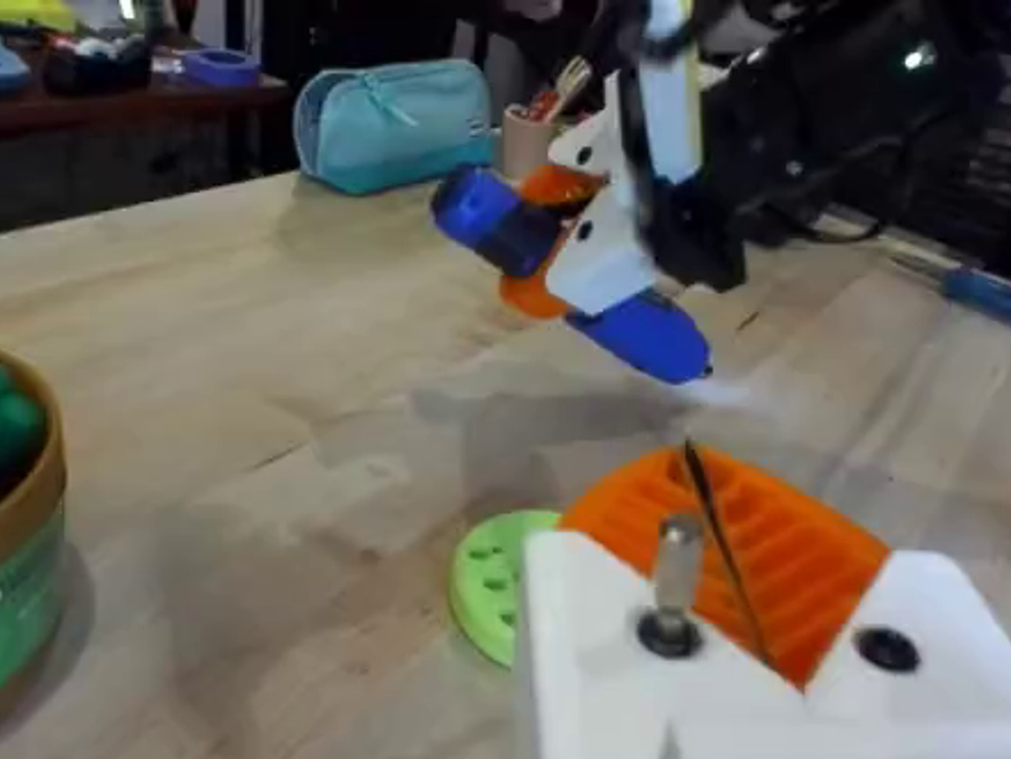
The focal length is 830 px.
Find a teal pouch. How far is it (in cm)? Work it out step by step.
Location: (395, 122)
Endpoints: (389, 66), (400, 187)
Size in pixels = √((400 - 389)² + (187 - 66)²) = 121 px
True size ≈ 11.0 cm
Distance = focal length · true size / size in pixels = 830 · 11.0 / 121 = 75.5 cm
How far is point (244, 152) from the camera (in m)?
2.06
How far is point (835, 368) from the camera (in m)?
0.65
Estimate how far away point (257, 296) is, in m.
0.59
